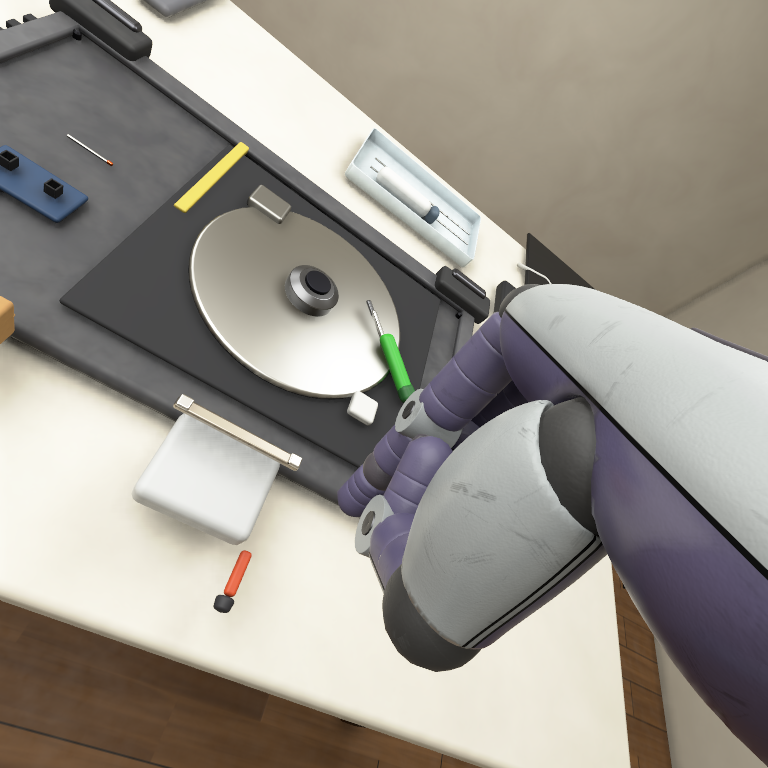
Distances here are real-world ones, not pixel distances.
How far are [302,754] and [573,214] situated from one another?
2729mm

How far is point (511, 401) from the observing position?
15.8cm

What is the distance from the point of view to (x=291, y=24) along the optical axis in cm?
226.5

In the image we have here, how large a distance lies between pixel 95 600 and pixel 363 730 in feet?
3.498

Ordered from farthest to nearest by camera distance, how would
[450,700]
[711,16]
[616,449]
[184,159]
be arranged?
[711,16] > [184,159] > [450,700] > [616,449]

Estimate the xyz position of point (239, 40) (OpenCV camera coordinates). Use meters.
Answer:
(-0.313, -0.743, 0.998)

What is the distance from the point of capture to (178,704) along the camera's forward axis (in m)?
1.017

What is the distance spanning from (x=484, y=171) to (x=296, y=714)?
2.584m

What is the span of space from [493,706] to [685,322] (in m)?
2.903

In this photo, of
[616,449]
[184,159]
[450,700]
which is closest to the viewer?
[616,449]

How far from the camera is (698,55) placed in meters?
2.010

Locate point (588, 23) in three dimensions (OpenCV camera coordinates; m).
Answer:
(0.893, -1.575, 2.014)

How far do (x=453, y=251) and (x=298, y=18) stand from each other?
6.503 feet

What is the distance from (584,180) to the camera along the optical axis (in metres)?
2.492

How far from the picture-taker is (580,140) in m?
2.355

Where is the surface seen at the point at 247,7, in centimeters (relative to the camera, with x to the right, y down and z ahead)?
(-66.7, -184.0, 225.4)

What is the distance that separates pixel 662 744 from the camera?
1.775m

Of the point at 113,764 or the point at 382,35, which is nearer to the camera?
the point at 113,764

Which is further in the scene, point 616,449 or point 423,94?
point 423,94

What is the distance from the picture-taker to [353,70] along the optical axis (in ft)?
7.716

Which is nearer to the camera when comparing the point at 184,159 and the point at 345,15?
the point at 184,159

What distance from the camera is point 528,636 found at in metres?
0.698

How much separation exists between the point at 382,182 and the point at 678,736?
2.269 meters
